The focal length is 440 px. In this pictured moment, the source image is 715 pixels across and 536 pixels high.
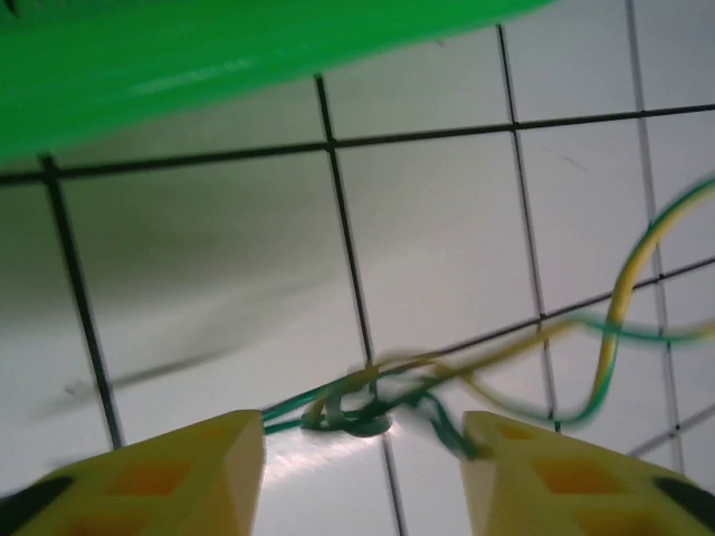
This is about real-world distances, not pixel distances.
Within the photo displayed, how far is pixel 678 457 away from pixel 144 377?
322 millimetres

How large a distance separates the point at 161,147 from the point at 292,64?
9.7cm

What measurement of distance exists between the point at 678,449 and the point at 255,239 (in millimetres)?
300

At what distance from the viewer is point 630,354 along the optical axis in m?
0.261

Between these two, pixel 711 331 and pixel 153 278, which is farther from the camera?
pixel 711 331

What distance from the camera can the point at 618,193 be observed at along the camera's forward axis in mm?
253

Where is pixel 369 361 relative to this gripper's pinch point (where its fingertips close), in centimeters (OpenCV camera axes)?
(0.5, 0.5, 9.7)

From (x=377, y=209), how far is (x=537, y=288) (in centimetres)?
10.1

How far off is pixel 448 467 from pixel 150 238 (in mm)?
166

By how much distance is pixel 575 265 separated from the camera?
24.1cm

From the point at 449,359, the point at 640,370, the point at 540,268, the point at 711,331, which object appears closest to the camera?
the point at 449,359

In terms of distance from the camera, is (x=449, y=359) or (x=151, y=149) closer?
(x=151, y=149)

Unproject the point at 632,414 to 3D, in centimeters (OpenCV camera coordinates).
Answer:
(16.7, 8.7, 26.3)

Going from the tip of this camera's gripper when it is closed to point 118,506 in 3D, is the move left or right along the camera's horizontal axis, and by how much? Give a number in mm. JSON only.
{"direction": "left", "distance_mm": 33}

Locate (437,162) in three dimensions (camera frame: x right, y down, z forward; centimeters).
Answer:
(3.8, -5.0, 20.3)

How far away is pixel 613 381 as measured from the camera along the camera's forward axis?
0.255 metres

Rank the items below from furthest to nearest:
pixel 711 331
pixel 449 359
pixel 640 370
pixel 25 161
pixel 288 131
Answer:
pixel 711 331 → pixel 640 370 → pixel 449 359 → pixel 288 131 → pixel 25 161

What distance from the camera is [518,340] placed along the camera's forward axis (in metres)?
0.225

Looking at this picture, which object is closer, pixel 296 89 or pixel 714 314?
pixel 296 89

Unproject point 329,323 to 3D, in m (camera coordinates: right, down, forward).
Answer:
(-0.011, 0.022, 0.183)

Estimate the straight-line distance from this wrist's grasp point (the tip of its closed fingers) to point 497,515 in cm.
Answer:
3.1

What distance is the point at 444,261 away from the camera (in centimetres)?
20.6

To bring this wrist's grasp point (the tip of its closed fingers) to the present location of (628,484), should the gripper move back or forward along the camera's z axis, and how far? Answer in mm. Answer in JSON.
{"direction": "back", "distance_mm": 31}

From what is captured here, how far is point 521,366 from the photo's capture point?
226mm

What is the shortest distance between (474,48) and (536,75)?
0.041 meters

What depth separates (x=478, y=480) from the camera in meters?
0.082

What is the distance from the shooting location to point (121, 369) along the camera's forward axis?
15.3cm
